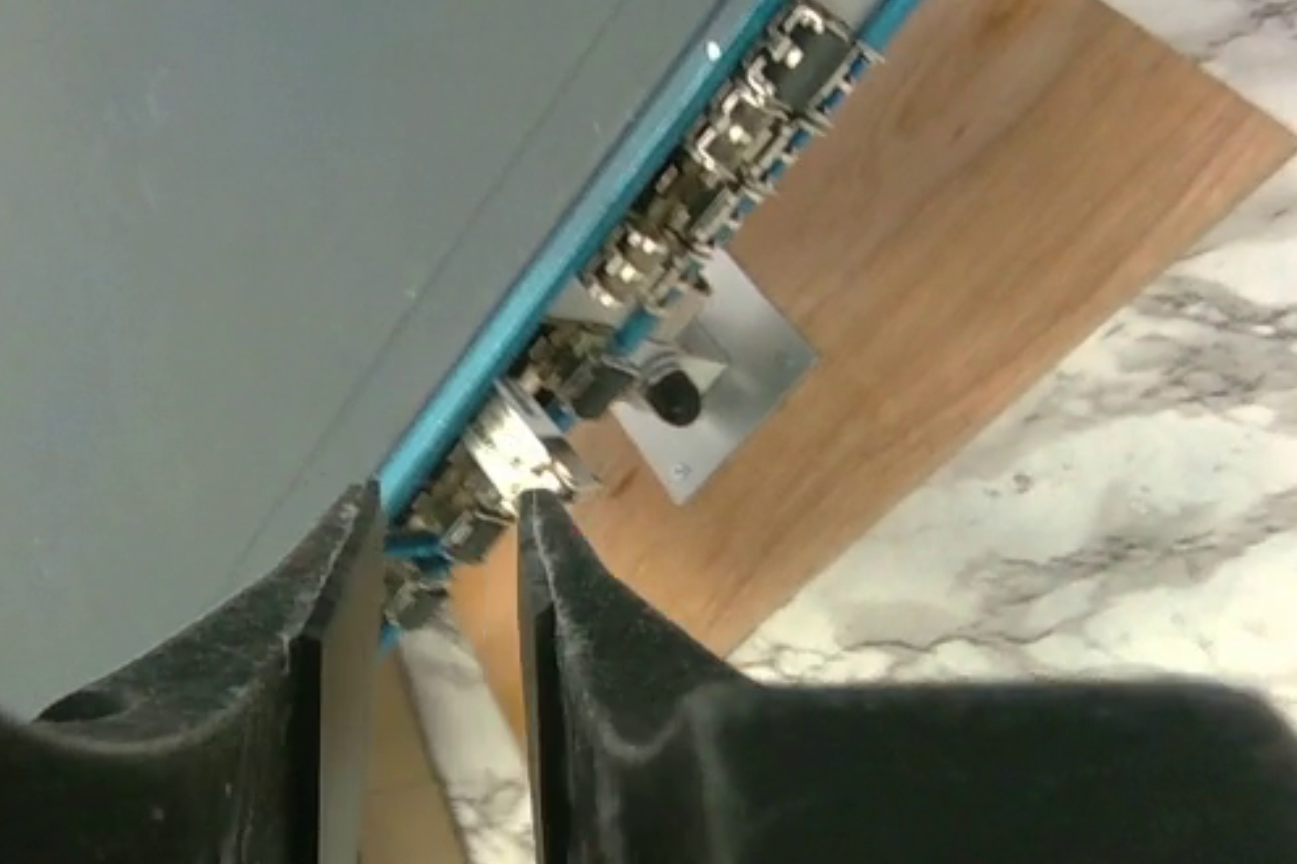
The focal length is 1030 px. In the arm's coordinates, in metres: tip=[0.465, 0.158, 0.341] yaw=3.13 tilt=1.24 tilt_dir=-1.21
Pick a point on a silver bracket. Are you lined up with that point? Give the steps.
Silver bracket: at (765, 353)
Going straight down, the gripper lands at: (1147, 551)
Offset right in the picture ≈ -0.137 m
Offset up in the picture ≈ 0.093 m
Picture right, in the arm's axes = (cos(yaw), sin(yaw)) = (cos(3.13), sin(3.13)) = (-1.000, 0.012)
Picture up, in the arm's axes = (-sin(yaw), cos(yaw)) = (-0.012, -1.000)
Move = offset right × picture right + offset up × picture up = -0.137 × (-1.000, 0.012) + 0.093 × (-0.012, -1.000) = (0.136, -0.095) m
Goal = tip + move = (0.465, 0.158) + (0.136, -0.095) = (0.601, 0.063) m
Length of the move = √(0.136² + (-0.095)²) = 0.166 m
Lined up (within 0.02 m)? 0.166 ≥ 0.02, so no
